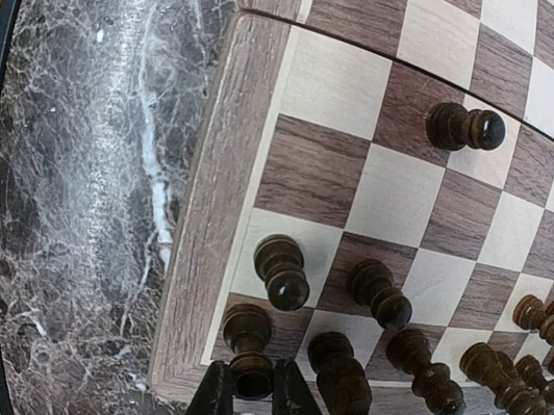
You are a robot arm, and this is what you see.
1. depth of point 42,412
14.8 centimeters.
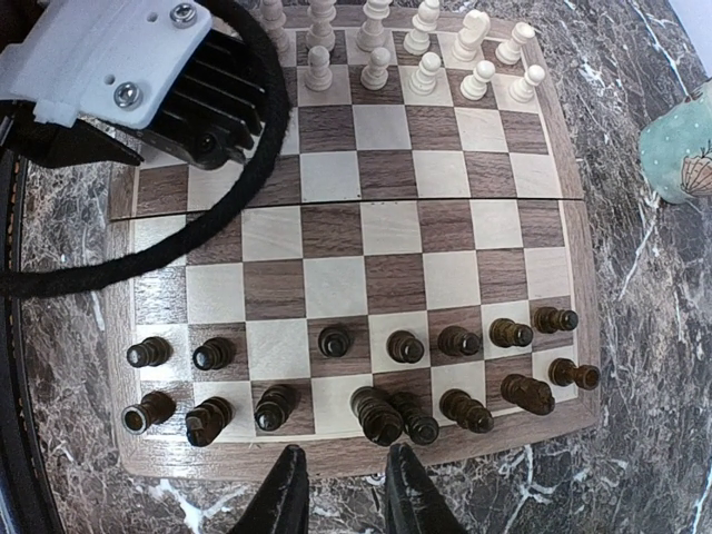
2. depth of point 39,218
20.4 centimeters.
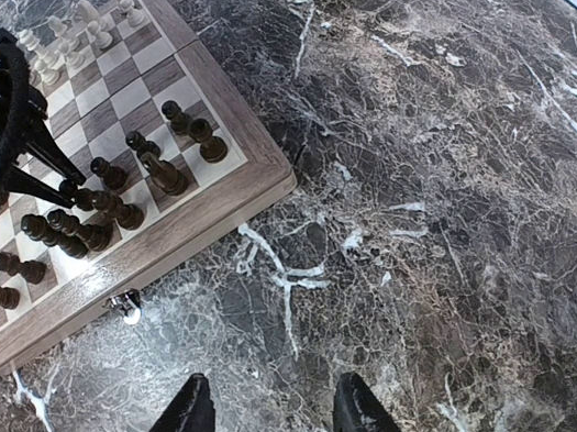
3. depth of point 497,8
26.8 centimeters.
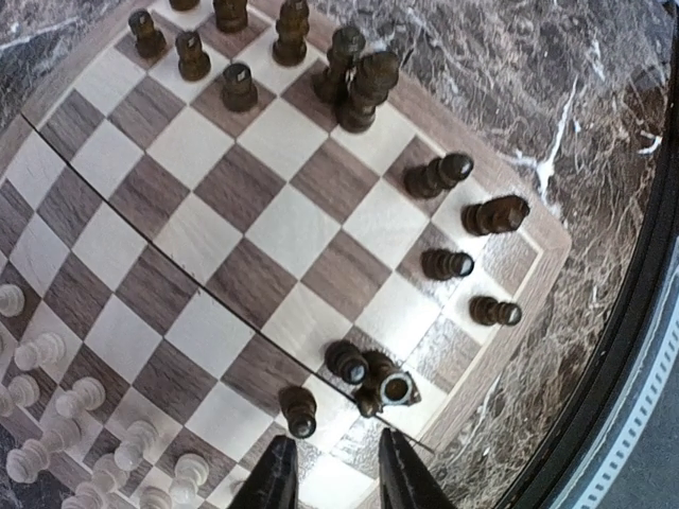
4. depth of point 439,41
19.9 centimeters.
